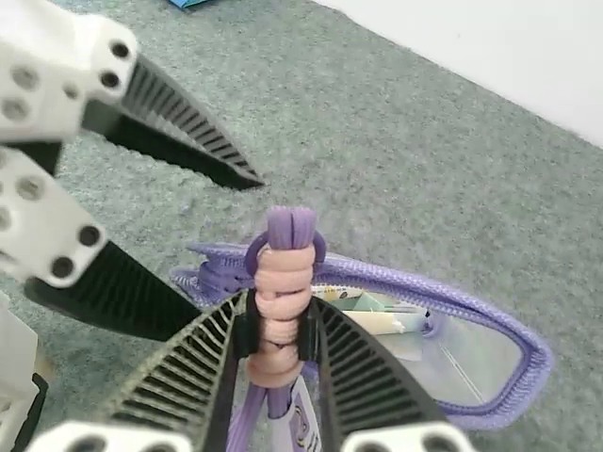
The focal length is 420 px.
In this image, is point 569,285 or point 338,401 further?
point 569,285

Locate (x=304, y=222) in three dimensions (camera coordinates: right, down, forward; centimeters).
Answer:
(-0.2, -0.1, 10.4)

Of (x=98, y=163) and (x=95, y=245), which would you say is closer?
(x=95, y=245)

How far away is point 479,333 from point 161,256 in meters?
0.252

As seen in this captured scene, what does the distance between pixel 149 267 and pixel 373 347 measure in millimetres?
266

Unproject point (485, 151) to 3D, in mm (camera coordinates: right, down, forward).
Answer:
(183, -79, 445)

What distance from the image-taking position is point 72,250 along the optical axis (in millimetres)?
105

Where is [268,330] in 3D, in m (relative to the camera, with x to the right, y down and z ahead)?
(-0.011, 0.027, 0.110)

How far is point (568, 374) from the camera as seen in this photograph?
316mm

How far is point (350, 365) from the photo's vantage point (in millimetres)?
94

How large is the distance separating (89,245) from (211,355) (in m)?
0.044

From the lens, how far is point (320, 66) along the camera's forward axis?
497mm

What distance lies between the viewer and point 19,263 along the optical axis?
3.83 inches

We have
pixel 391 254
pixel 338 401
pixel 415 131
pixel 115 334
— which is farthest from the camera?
pixel 415 131

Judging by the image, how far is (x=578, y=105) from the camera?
1.522 feet

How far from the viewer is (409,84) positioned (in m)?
0.497

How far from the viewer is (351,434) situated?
0.245 feet

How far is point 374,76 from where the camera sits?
1.632ft

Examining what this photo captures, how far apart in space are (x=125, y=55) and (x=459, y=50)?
18.34 inches

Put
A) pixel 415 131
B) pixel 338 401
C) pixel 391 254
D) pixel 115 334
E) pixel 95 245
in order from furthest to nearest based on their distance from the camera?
pixel 415 131 > pixel 391 254 > pixel 115 334 > pixel 95 245 > pixel 338 401

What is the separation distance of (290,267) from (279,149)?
12.64 inches

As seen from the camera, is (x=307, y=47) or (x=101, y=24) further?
(x=307, y=47)

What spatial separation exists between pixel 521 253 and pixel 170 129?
1.094 ft
